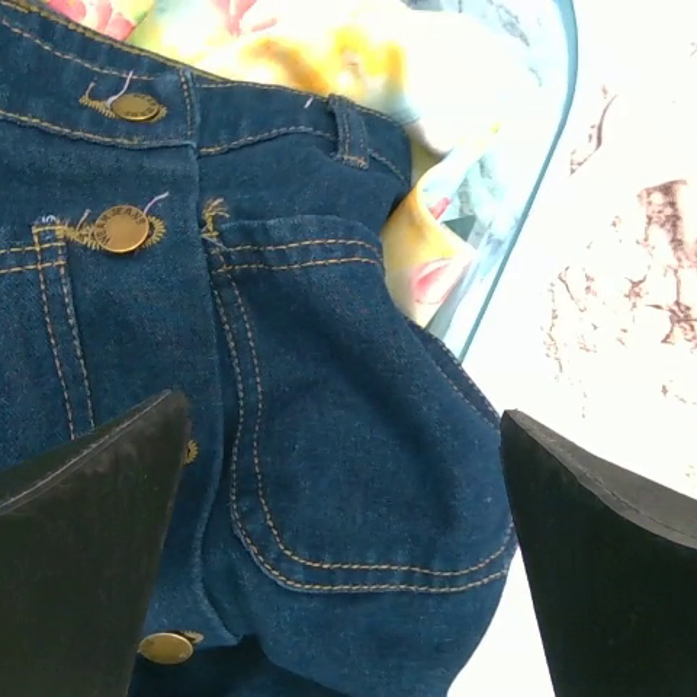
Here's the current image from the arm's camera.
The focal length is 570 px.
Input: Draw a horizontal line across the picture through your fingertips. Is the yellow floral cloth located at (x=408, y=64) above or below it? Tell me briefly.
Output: In the picture, the yellow floral cloth located at (x=408, y=64) is above the fingertips.
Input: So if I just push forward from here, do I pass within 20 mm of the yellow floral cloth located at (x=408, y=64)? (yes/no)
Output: No
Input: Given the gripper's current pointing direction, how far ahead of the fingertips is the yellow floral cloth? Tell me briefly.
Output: 171 mm more.
